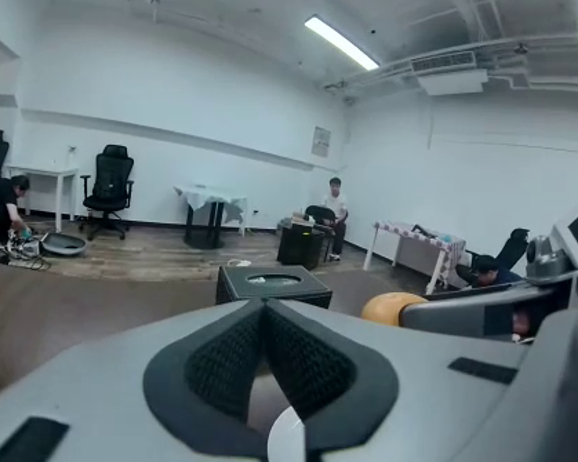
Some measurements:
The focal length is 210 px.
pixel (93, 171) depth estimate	2.1 m
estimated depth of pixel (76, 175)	2.0 m
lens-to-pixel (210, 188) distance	2.9 m
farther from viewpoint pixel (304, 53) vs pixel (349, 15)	pixel (304, 53)
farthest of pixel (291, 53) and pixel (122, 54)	pixel (291, 53)
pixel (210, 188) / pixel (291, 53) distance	2.6 m
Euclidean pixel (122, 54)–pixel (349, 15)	3.3 m
